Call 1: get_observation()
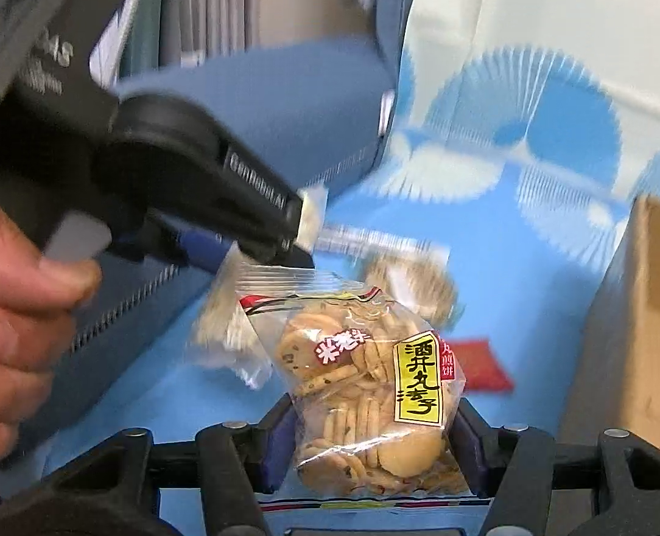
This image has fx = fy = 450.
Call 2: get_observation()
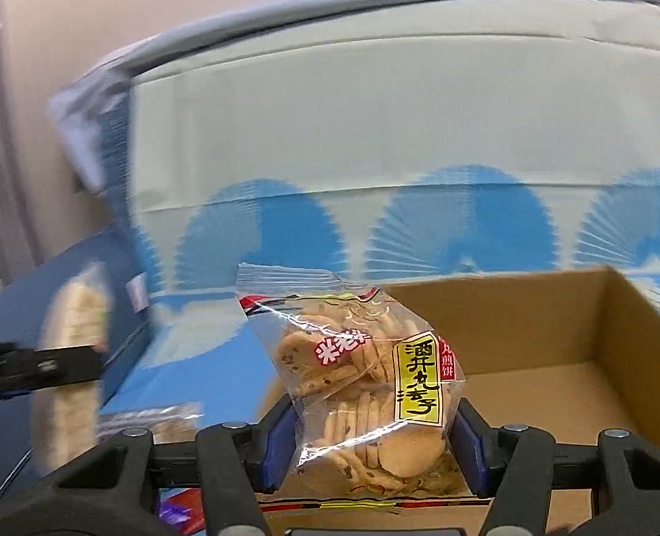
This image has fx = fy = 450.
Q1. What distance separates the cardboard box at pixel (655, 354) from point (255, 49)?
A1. 640 mm

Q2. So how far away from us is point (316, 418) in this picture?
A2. 118 mm

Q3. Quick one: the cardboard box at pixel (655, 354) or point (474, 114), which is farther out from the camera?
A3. point (474, 114)

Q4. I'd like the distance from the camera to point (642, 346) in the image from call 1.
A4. 167 mm

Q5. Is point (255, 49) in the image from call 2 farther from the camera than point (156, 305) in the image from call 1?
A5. yes

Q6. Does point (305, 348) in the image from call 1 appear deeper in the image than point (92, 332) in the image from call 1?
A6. no

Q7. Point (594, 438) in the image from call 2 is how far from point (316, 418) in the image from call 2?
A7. 297 mm

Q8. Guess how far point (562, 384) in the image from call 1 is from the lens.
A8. 314 mm

